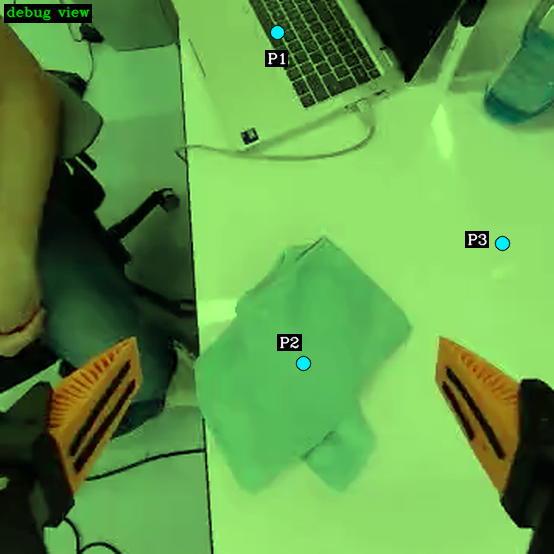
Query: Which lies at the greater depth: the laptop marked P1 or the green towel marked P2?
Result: laptop
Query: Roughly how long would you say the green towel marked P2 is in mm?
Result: 230
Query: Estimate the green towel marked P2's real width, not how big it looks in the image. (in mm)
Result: 162
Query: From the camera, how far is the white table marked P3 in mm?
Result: 400
